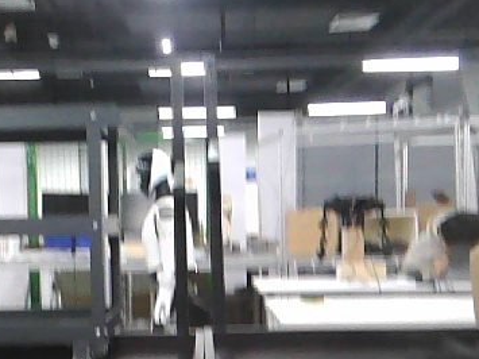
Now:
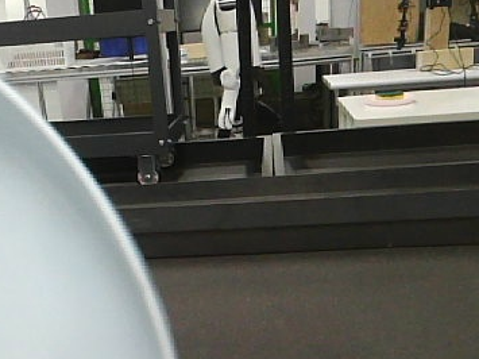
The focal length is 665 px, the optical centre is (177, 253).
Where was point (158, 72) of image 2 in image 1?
[99, 270]
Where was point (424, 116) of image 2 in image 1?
[343, 322]
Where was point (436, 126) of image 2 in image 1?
[354, 332]
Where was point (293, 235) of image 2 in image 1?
out of view
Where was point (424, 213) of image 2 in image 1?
out of view
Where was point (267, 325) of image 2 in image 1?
out of view
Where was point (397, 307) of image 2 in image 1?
out of view
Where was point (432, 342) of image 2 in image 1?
out of view
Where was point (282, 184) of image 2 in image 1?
out of view
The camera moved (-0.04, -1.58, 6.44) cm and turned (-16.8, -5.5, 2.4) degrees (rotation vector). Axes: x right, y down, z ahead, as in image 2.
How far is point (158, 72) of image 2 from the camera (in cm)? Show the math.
Match in image 1: (99, 270)
Lens distortion: small
Corrected for the turn = (99, 270) rotated by (16.8, 5.5, -2.4) degrees = (159, 73)
Disparity in x = 159 - 158 = 1 px, too small to triangulate
Estimated depth ≈ 164.7 cm
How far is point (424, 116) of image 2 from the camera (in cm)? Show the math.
Match in image 1: (343, 322)
Lens distortion: small
Corrected for the turn = (343, 322) rotated by (16.8, 5.5, -2.4) degrees = (415, 115)
Disparity in x = 415 - 424 = -9 px, too small to triangulate
Estimated depth ≈ 201.5 cm
